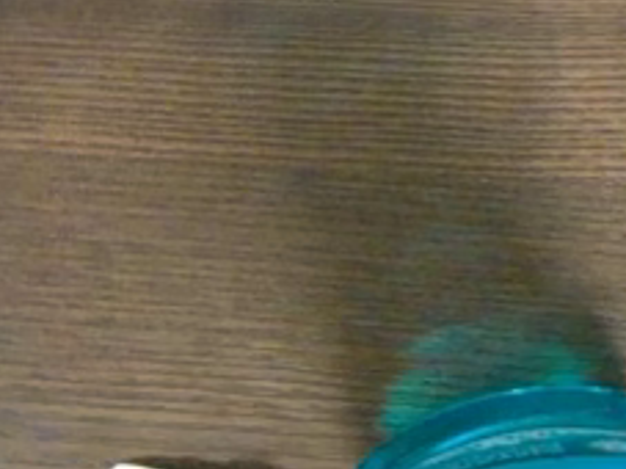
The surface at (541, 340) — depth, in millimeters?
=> About 238 millimeters.
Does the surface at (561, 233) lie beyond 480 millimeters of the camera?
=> No.
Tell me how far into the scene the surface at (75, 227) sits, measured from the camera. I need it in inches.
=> About 10.5 inches.
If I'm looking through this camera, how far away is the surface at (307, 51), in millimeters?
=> About 257 millimeters.
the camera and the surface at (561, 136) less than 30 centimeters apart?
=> Yes.
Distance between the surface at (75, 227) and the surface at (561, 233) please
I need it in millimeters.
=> About 133 millimeters.
